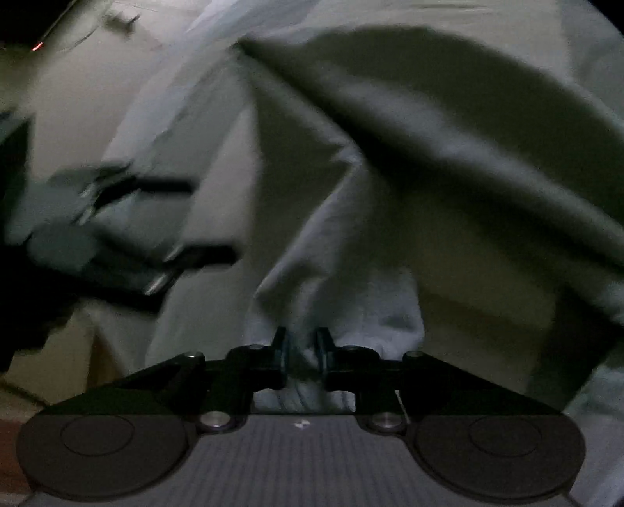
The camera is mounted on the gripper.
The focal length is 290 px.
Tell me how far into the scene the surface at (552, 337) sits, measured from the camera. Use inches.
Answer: 4.7 inches
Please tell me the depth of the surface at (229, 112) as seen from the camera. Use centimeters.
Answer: 30.5 centimeters
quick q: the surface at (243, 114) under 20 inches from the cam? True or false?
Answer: true
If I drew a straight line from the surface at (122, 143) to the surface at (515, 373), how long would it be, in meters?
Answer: 0.760 meters
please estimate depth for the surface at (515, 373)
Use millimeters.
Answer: 127 millimeters
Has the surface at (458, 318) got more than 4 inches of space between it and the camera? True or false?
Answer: true
